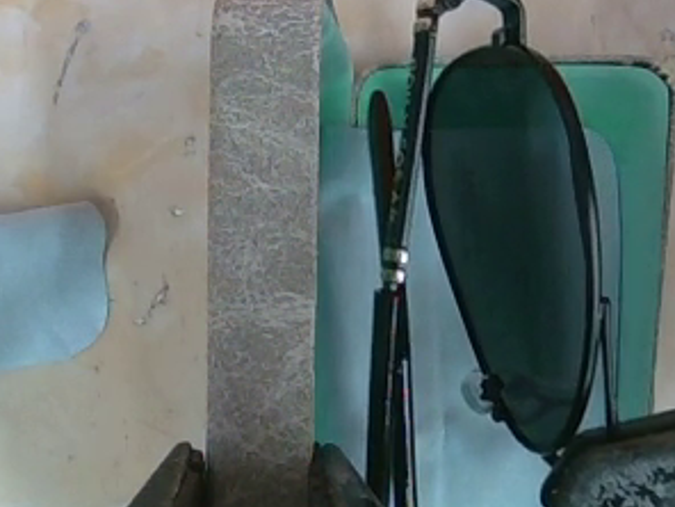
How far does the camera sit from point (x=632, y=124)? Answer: 19.2 centimeters
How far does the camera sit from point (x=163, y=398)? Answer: 20.1 centimeters
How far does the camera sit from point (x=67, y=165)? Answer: 19.6 centimeters
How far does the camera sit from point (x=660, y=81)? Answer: 19.1 centimeters
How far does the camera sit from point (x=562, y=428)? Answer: 12.7 centimeters
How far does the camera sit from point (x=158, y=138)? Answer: 20.1 centimeters
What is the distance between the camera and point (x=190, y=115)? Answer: 20.3 centimeters
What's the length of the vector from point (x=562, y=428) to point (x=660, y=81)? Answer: 9.3 centimeters
